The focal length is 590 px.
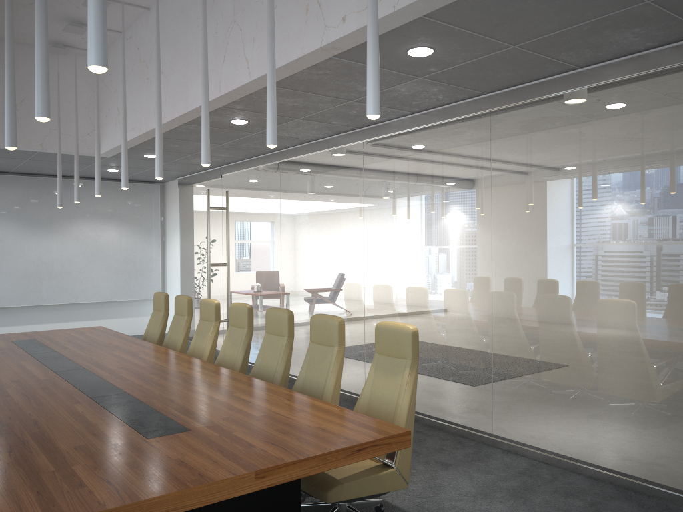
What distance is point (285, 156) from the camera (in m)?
8.88

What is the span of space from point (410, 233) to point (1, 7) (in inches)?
225

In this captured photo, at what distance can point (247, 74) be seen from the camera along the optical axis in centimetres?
535

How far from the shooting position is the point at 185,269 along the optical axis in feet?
39.5

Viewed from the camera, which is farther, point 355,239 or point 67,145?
point 67,145

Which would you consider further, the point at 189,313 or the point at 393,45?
the point at 189,313

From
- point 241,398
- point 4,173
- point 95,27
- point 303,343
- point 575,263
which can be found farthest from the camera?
point 4,173

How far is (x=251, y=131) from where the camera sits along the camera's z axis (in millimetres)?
7534

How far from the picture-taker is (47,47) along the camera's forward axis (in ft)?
9.75

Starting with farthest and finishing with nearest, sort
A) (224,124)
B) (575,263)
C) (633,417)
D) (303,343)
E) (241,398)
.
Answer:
(303,343)
(224,124)
(575,263)
(633,417)
(241,398)

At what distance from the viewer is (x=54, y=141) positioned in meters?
8.79

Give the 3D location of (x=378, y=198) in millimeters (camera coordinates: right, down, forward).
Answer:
(453, -706, 7237)

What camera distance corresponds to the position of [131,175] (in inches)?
458

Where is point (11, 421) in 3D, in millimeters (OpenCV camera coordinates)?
(-2096, 1049, 3759)

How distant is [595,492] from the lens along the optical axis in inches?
187

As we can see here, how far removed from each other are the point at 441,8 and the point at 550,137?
6.78 ft

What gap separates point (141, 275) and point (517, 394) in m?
9.16

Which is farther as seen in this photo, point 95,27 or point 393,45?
point 393,45

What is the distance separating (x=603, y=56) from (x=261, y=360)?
13.4 ft

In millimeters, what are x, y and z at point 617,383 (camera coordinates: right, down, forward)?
(2273, 1053, 4874)

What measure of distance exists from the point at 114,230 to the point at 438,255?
8169 mm

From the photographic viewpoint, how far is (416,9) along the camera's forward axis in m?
3.76

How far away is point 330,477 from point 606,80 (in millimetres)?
3819
